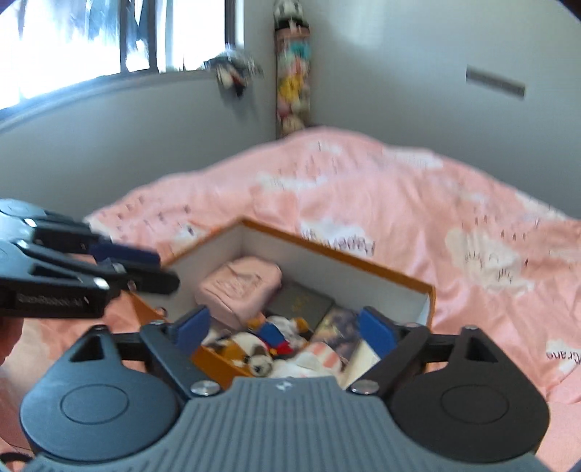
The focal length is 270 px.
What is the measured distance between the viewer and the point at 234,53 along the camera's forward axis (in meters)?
1.49

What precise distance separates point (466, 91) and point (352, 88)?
87.0cm

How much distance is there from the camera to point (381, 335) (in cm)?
10.8

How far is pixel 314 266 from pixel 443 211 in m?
0.33

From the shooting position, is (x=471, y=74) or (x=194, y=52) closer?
(x=471, y=74)

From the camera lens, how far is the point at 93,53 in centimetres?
90.5

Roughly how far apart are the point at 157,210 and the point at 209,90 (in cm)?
135.5

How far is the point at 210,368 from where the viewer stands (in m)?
0.22

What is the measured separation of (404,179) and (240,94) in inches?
61.14

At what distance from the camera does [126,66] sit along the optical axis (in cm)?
109.9

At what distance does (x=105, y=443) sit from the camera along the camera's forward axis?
0.102 feet

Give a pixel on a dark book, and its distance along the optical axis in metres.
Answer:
(301, 301), 0.386 metres

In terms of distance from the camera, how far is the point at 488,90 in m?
1.19

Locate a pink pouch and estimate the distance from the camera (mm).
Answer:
[240,287], 370 mm

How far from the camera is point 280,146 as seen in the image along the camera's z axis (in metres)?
1.02

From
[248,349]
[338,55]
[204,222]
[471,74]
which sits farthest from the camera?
[338,55]

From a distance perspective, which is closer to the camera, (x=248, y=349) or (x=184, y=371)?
(x=184, y=371)

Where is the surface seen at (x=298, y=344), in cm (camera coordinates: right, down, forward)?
(1.4, 12.1, 31.5)

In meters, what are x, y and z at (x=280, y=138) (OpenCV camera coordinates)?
(-0.052, -0.898, 2.187)

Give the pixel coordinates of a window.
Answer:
[120,40]
